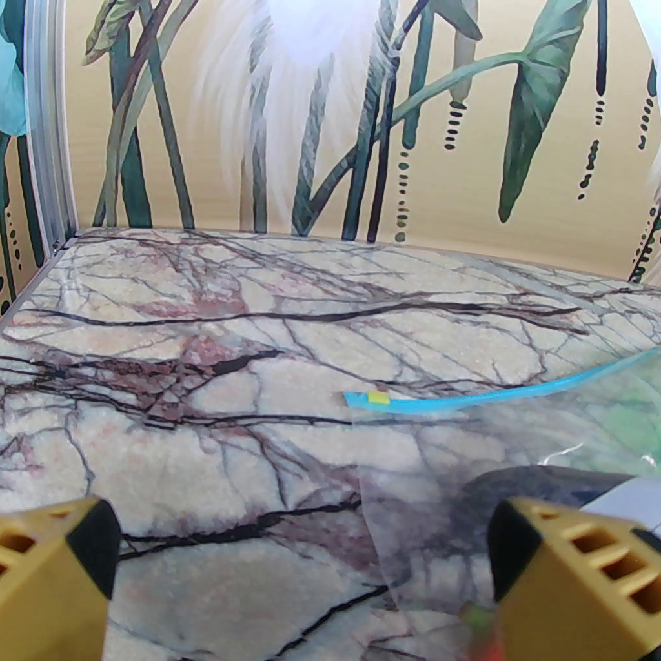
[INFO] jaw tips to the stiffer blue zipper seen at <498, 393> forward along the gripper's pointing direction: 155mm
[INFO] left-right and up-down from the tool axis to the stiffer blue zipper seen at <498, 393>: right by 146mm; down by 90mm
